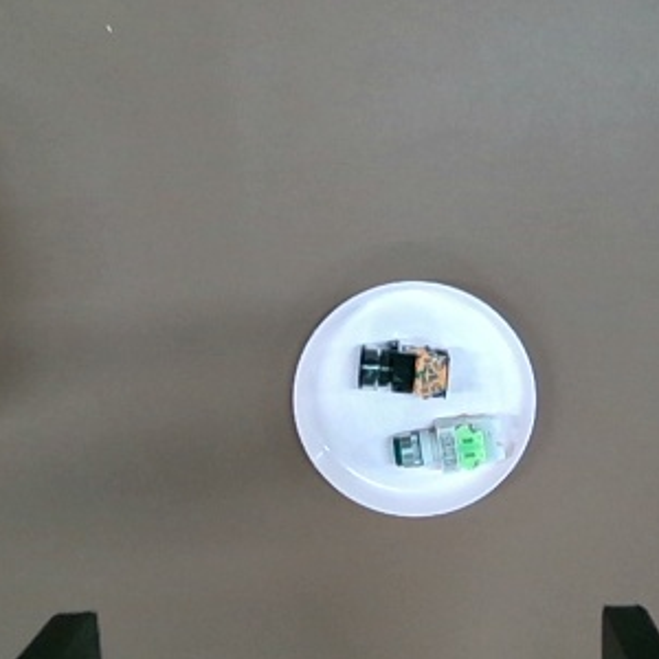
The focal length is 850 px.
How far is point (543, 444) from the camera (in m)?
0.668
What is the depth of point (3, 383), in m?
0.671
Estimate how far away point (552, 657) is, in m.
0.699
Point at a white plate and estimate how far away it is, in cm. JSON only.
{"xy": [350, 444], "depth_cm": 66.4}
